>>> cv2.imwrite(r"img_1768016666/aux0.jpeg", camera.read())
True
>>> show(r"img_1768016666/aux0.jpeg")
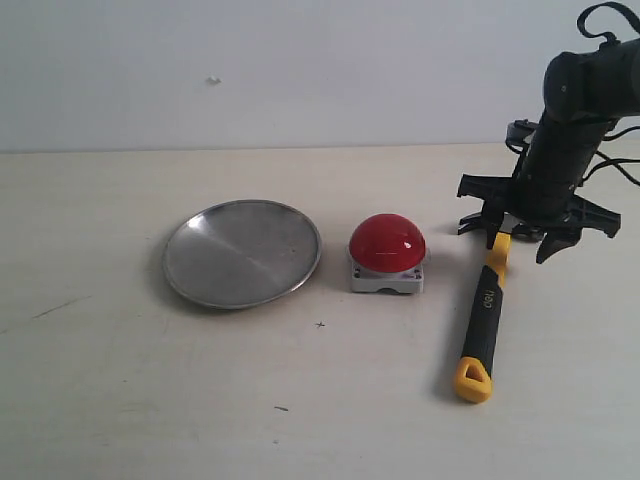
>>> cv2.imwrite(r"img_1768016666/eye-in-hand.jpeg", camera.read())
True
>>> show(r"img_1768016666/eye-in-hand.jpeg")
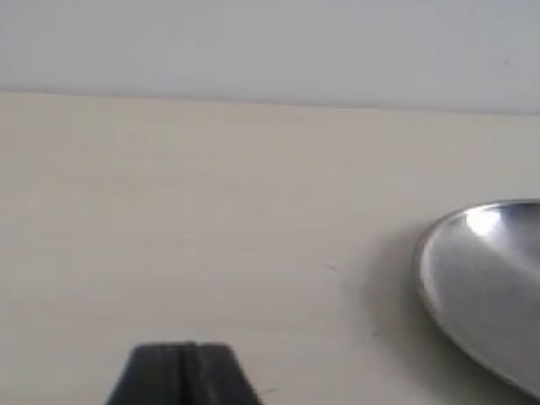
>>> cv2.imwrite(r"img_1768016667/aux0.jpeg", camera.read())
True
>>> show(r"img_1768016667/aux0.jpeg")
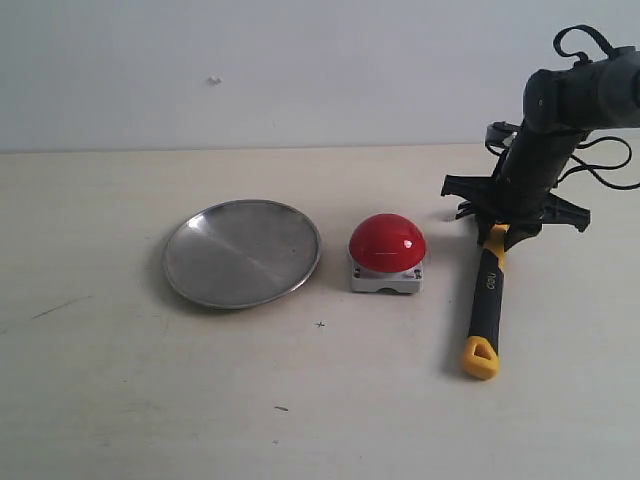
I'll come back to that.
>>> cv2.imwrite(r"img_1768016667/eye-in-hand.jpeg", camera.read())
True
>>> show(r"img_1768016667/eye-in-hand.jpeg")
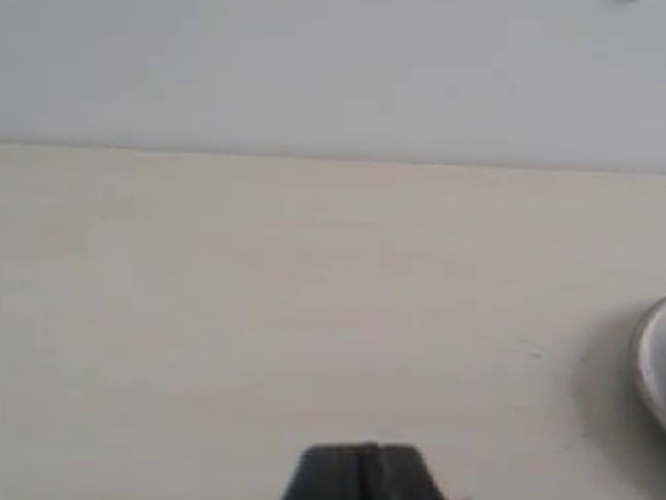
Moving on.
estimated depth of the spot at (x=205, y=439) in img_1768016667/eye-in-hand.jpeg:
0.433 m
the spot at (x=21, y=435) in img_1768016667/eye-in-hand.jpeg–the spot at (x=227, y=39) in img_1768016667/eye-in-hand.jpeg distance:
0.322 m
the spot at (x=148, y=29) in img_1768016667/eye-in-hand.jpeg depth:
0.661 m
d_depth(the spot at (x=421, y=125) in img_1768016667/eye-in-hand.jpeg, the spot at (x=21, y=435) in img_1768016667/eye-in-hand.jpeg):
0.258 m
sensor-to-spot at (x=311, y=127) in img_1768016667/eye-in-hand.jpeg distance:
0.695 m
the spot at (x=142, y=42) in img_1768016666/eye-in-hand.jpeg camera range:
0.671 m
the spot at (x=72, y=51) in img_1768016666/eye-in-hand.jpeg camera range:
0.671 m
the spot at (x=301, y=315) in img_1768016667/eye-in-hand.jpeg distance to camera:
0.524 m
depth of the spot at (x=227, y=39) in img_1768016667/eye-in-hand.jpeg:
0.663 m
